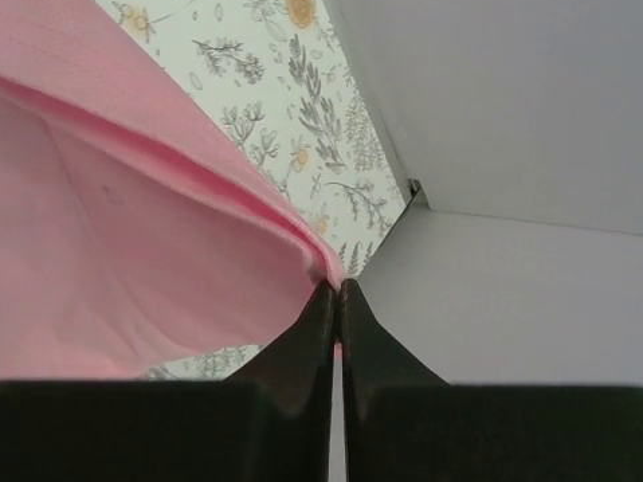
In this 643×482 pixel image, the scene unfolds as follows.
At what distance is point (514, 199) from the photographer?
47.0cm

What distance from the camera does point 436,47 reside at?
39.8 centimetres

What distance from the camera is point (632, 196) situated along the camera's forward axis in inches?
15.60

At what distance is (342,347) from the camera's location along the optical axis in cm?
9.9

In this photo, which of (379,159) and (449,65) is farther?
(379,159)

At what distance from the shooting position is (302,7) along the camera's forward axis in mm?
365

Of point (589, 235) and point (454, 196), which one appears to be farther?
point (454, 196)

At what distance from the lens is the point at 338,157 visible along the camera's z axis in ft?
1.37

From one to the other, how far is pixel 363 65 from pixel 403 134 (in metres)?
0.08

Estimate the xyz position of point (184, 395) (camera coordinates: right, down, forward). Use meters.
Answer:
(-0.009, 0.010, 0.034)

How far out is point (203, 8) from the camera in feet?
1.00

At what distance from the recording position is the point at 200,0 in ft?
0.99

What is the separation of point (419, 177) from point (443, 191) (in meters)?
0.03

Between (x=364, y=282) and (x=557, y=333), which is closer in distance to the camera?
(x=557, y=333)

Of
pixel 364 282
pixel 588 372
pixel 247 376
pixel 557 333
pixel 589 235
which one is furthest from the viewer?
pixel 364 282

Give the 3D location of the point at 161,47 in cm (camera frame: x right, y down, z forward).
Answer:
(-8.8, -10.6, 28.9)

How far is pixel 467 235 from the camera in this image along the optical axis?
499 millimetres

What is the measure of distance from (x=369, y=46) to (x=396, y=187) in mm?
128

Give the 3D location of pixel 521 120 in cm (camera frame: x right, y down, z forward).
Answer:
(15.7, -9.5, 40.3)

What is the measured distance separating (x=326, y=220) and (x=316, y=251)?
0.26 metres

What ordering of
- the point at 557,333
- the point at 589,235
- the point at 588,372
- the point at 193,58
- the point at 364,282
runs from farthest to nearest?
1. the point at 364,282
2. the point at 589,235
3. the point at 557,333
4. the point at 588,372
5. the point at 193,58

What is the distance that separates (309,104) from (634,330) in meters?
0.28

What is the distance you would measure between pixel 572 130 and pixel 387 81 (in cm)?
15.6
